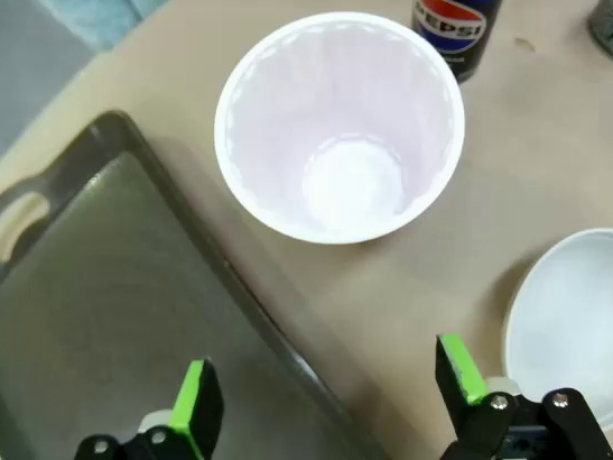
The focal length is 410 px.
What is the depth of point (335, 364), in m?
0.221
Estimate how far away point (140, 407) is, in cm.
22.3
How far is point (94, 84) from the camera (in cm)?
28.5
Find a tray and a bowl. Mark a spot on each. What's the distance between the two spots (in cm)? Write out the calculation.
Tray: pixel (79, 336), depth ≈ 23.6 cm
Bowl: pixel (340, 117), depth ≈ 23.1 cm
Gap in the image plane ≈ 22.2 cm
Depth gap = 23.6 − 23.1 = 0.5 cm
Distance = √(gap in the image plane² + depth gap²) = √(22.2² + 0.5²) = 22.2 cm
